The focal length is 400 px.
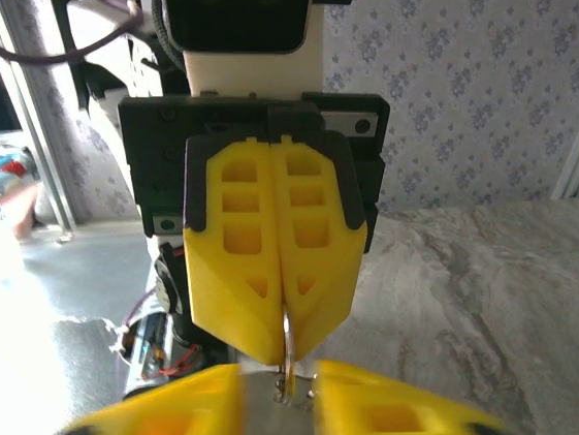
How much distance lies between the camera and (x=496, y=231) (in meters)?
0.73

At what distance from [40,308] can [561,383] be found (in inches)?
26.75

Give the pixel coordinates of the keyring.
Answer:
[287,344]

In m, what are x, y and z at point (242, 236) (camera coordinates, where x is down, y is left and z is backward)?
(0.005, 0.013, -0.109)

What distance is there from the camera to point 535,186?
87.9 cm

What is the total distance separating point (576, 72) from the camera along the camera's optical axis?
0.76 m

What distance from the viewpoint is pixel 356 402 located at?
0.07 m

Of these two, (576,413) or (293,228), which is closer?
(293,228)

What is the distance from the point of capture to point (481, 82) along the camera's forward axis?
73.5 cm

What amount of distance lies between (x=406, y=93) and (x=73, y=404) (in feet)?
2.24

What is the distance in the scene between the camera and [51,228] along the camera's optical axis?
0.73 meters

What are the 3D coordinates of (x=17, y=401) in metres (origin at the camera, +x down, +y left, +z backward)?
(0.209, 0.310, -0.438)

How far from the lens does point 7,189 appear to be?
2.631 ft

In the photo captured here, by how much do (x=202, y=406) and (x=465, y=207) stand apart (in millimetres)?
817

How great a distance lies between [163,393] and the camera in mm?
74

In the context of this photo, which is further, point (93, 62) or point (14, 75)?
point (14, 75)

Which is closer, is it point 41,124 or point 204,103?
point 204,103

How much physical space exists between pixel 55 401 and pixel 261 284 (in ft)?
1.53
